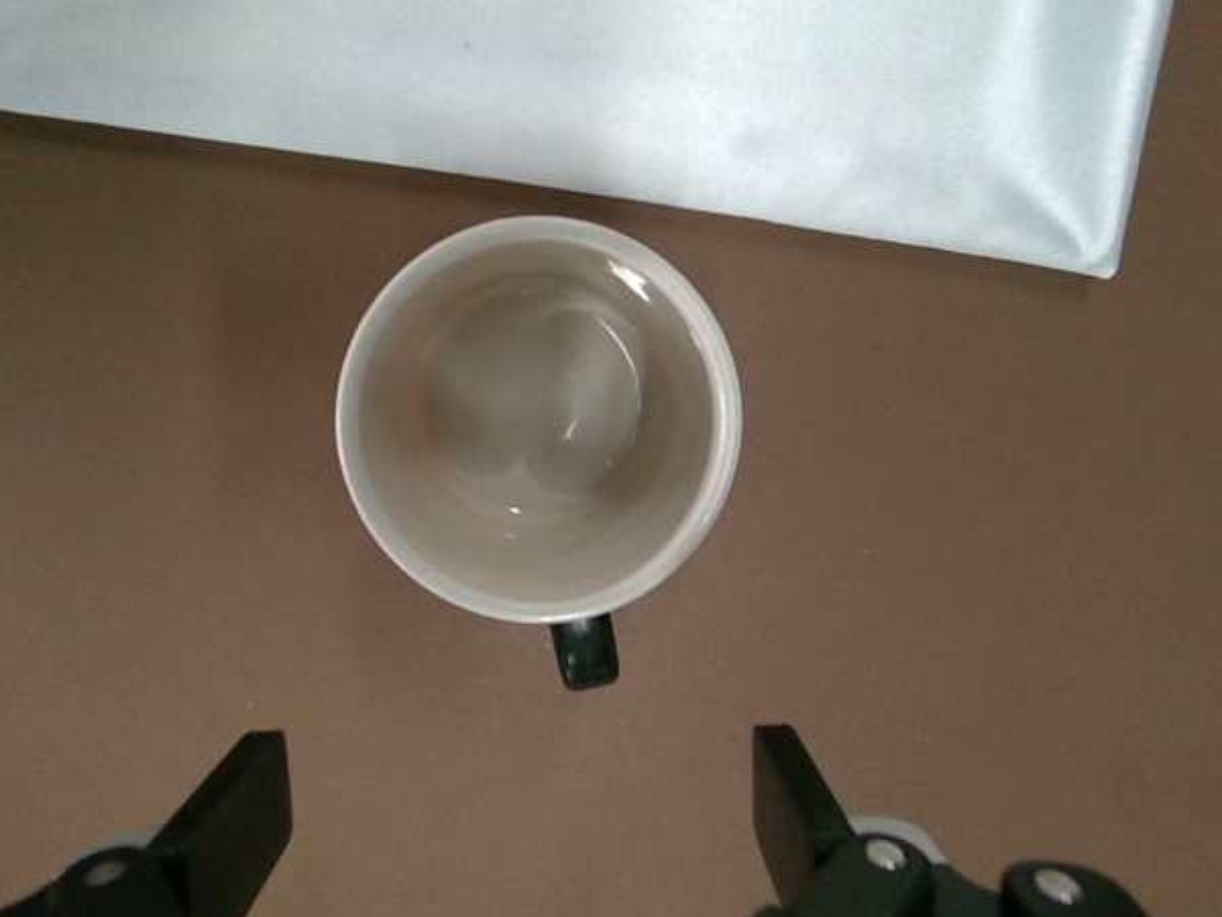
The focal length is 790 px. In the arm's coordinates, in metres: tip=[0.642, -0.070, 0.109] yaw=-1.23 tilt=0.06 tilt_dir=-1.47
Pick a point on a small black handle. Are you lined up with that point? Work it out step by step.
Small black handle: at (585, 642)
Spot straight below the gripper: (522, 579)
Offset right in the image ≈ 0.017 m
Offset up in the image ≈ 0.003 m
Image right, in the arm's axes = (cos(yaw), sin(yaw)) = (cos(-1.23), sin(-1.23)) = (0.334, -0.942)
Image up, in the arm's axes = (-sin(yaw), cos(yaw)) = (0.942, 0.334)
Move = offset right × image right + offset up × image up = 0.017 × (0.334, -0.942) + 0.003 × (0.942, 0.334) = (0.009, -0.015) m
New position = tip + move = (0.642, -0.070) + (0.009, -0.015) = (0.651, -0.085) m
Length of the move = √(0.009² + (-0.015)²) = 0.017 m
Lined up (within 0.02 m)? 0.017 < 0.02, so yes
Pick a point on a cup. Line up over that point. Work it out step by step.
Cup: at (540, 402)
Spot straight below the gripper: (522, 579)
Offset right in the image ≈ 0.007 m
Offset up in the image ≈ 0.062 m
Image right, in the arm's axes = (cos(yaw), sin(yaw)) = (cos(-1.23), sin(-1.23)) = (0.334, -0.942)
Image up, in the arm's axes = (-sin(yaw), cos(yaw)) = (0.942, 0.334)
Move = offset right × image right + offset up × image up = 0.007 × (0.334, -0.942) + 0.062 × (0.942, 0.334) = (0.061, 0.014) m
New position = tip + move = (0.642, -0.070) + (0.061, 0.014) = (0.703, -0.056) m
Length of the move = √(0.061² + 0.014²) = 0.063 m
Already lined up (within 0.02 m)? 0.063 ≥ 0.02, so no
